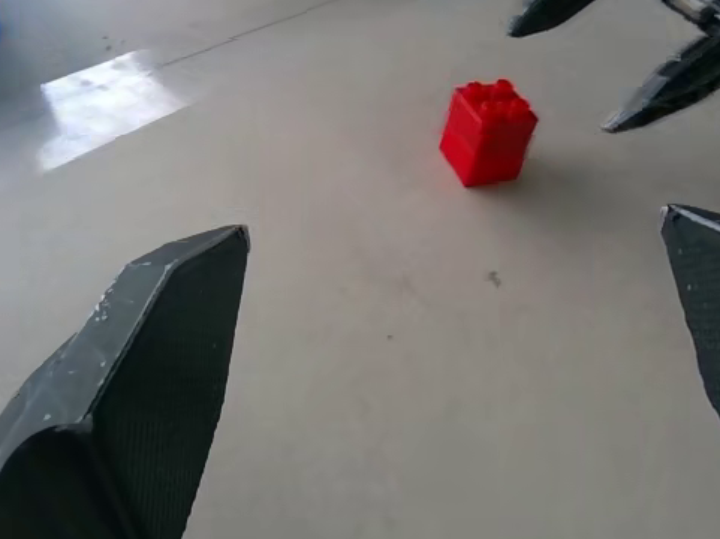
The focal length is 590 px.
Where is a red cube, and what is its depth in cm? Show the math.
Position in the image: (491, 134)
Edge pixels: (473, 186), (502, 80)
Size in pixels = sqrt((502 - 473)^2 + (186 - 80)^2) = 110 px
True size ≈ 5.0 cm
Depth = focal length * true size / size in pixels = 590 * 5.0 / 110 = 26.8 cm
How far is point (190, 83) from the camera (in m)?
0.319
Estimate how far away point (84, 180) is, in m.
0.251
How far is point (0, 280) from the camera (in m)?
0.206
